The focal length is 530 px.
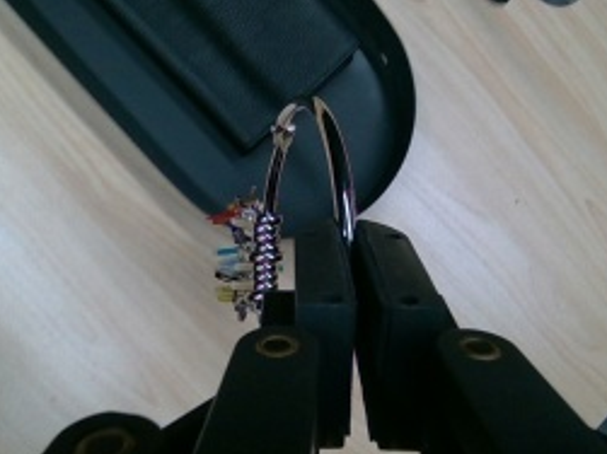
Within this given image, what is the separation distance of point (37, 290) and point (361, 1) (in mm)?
248

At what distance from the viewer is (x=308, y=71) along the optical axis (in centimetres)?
32.2

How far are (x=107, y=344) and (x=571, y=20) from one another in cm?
36.3

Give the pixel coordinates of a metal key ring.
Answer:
(325, 163)

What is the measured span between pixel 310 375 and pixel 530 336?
322 mm

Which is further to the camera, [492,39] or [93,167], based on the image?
[492,39]

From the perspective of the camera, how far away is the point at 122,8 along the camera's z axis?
0.303 m

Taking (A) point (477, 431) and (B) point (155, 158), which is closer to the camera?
(A) point (477, 431)

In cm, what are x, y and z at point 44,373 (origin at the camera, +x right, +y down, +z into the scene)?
(-14.7, 8.3, 29.4)

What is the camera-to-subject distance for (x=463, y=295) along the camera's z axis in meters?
0.339

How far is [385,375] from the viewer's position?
0.082m

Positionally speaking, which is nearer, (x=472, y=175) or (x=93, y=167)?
(x=93, y=167)

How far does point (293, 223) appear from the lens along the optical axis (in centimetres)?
31.5

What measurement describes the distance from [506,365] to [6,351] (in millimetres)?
299

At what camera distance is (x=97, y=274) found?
300 mm

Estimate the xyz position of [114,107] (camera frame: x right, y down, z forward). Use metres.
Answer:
(-0.108, -0.068, 0.302)

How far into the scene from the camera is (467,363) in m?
0.070

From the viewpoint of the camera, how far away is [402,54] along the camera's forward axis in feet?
0.987
